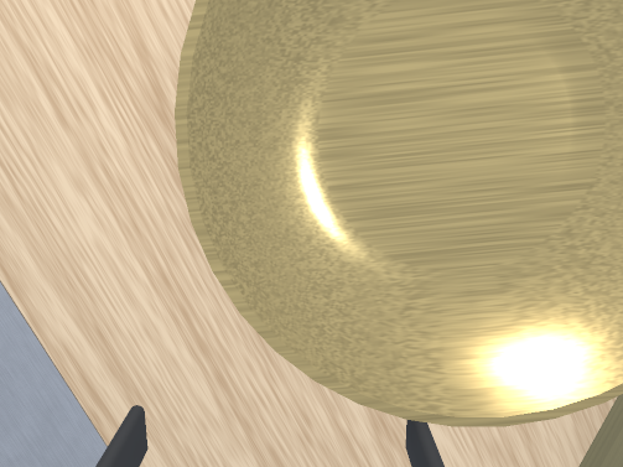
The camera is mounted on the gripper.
[request] How much more remote from the camera is the bowl @ (453, 157) than the spot at (209, 88)? No need to be exact.
[reply] ~3cm
[request] How much more remote from the camera is the spot at (48, 457) than the spot at (370, 326)? No need to be exact.
[reply] ~72cm
[request] What distance is the spot at (323, 37) from the camera at? No need to be exact.
[reply] ~14cm
